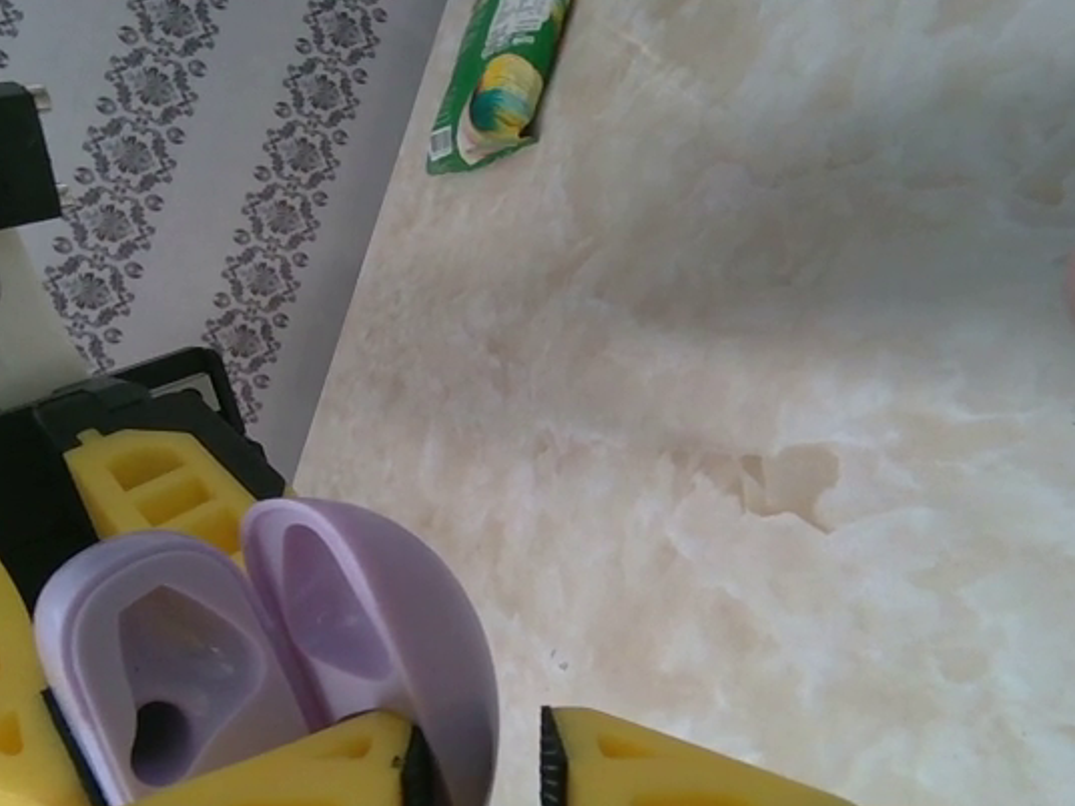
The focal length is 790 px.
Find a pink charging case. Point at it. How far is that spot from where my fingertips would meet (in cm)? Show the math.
Where the fingertips would meet: pixel (491, 745), depth ≈ 9.3 cm
Pink charging case: pixel (189, 664), depth ≈ 8.6 cm
Ahead = object depth - fingertip depth = 8.6 - 9.3 = -0.7 cm
Right of the fingertips ≈ -3.3 cm
Down from the fingertips ≈ -1.1 cm
Distance = √(ahead² + right² + down²) = √((-0.7)² + (-3.3)² + (-1.1)²) = 3.5 cm
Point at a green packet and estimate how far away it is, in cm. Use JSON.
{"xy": [506, 63], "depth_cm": 48.9}
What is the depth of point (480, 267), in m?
0.504
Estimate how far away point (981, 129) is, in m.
0.237
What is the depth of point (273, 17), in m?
0.688
